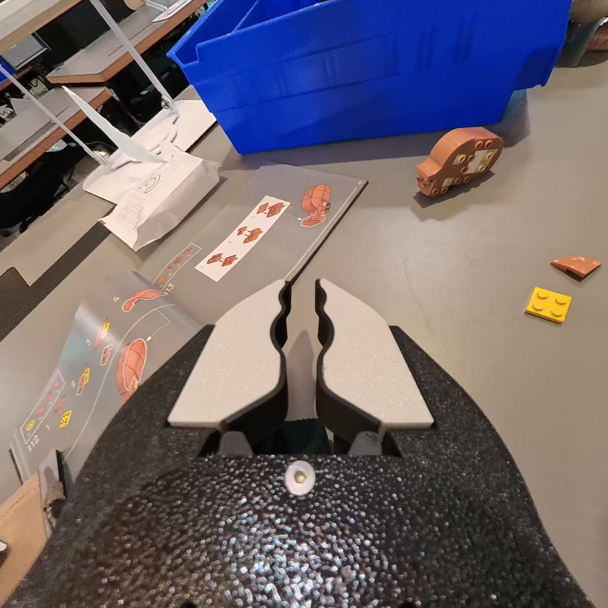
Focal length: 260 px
the spot at pixel 550,35 camera distance	0.162 metres
the spot at pixel 400,451 camera distance	0.057 metres
the spot at pixel 449,343 camera distance	0.148 metres
the spot at pixel 33,469 camera distance	0.185 metres
the spot at pixel 54,462 camera distance	0.169 metres
the spot at pixel 28,46 camera distance	1.412 metres
sensor-to-spot at pixel 209,273 distance	0.224 metres
